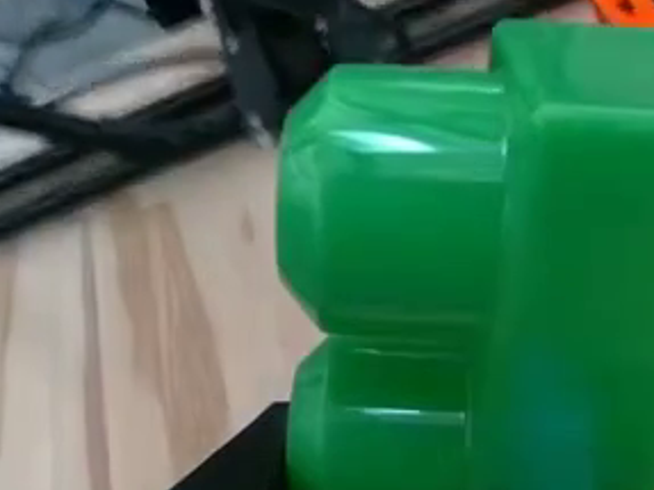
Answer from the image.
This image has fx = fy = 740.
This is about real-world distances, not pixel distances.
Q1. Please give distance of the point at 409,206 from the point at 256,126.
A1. 22.5 in

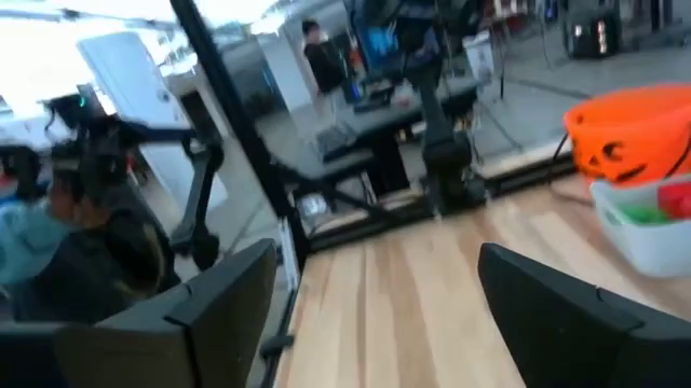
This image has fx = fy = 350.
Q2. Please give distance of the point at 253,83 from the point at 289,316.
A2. 160.7 in

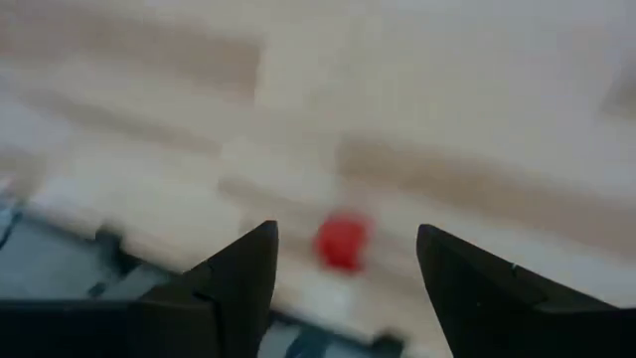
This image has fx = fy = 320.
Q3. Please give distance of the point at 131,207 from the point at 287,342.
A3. 8.1 in

